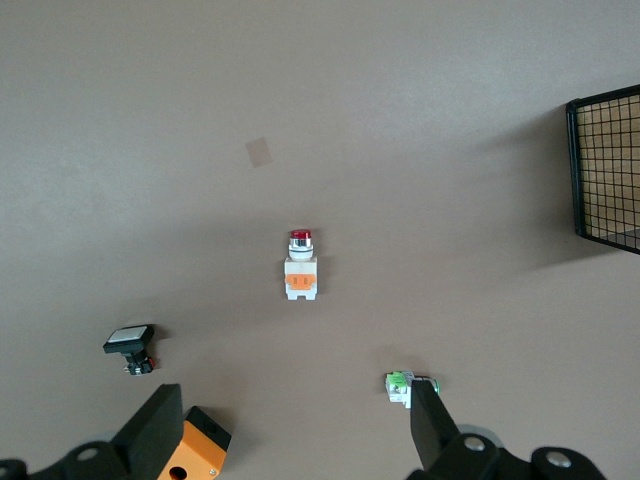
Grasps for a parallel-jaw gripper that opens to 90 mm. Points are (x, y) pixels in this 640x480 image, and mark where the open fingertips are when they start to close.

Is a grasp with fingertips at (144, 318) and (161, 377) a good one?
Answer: Yes

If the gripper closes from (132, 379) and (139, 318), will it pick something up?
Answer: Yes

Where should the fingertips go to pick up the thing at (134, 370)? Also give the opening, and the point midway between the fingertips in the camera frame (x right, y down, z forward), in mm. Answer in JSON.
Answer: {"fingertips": [[101, 338], [164, 342]], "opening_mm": 82, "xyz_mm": [-242, 123, 491]}

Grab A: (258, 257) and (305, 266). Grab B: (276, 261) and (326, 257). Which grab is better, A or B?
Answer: B

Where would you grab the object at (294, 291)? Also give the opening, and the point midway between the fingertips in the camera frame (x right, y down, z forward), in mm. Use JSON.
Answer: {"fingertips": [[278, 262], [325, 263]], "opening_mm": 57, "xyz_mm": [-26, 22, 468]}

